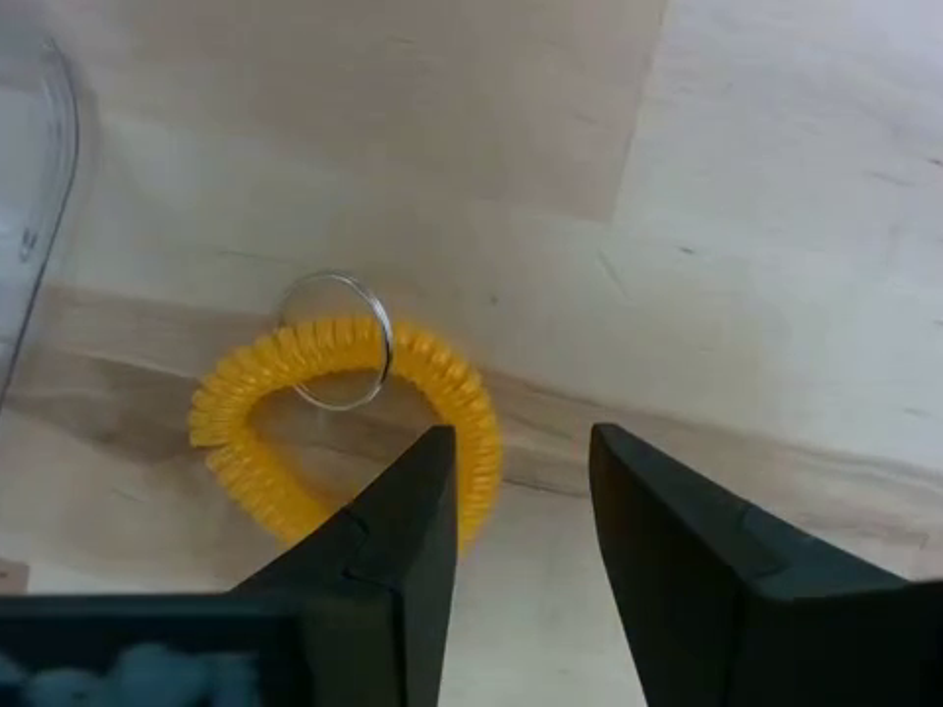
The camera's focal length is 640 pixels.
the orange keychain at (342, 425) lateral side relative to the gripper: left
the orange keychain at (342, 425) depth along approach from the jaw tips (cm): 1.1
